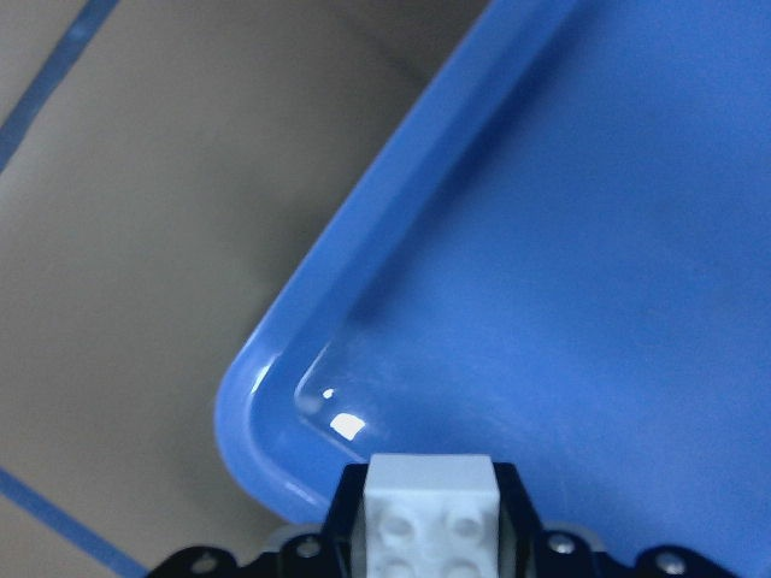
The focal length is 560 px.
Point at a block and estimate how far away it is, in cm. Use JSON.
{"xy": [431, 506], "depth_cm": 13.1}
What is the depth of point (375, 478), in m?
0.136
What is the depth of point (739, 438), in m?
0.243
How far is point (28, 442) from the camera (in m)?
0.243
